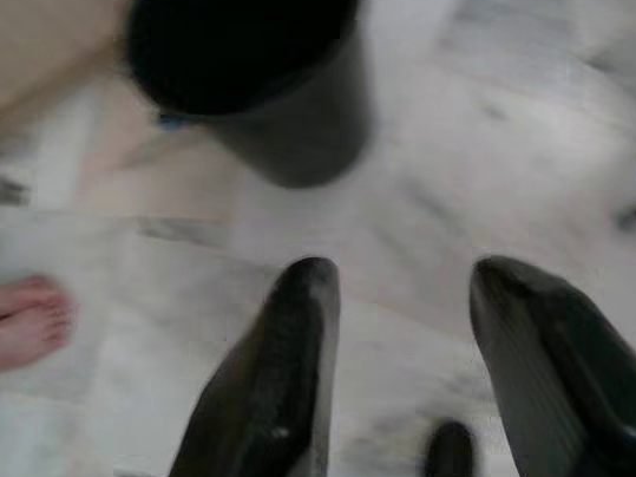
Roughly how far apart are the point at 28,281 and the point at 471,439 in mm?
731

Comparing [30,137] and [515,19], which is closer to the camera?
[515,19]

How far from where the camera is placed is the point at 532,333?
0.225 ft

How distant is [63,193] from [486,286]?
916 mm

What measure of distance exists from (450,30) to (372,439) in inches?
24.41

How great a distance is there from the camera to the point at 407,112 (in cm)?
72.5

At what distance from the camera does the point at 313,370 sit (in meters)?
0.063

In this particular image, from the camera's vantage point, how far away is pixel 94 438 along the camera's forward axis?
2.543ft

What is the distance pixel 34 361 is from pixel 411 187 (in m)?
0.684

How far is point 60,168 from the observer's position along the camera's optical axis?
86.9 centimetres

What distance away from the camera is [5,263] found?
0.870 meters

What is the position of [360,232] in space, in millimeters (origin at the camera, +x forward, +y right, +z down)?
(720, 63, -10)

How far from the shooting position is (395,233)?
0.698 meters

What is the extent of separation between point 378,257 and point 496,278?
622 millimetres

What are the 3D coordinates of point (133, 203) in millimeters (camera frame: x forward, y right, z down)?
(832, -315, -59)

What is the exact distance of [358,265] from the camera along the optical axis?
0.711 m

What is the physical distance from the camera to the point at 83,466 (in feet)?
2.529

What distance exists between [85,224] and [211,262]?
0.791ft

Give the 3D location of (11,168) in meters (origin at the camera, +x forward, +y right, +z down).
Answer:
(0.893, -0.556, -0.127)

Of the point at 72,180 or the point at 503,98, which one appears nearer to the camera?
the point at 503,98
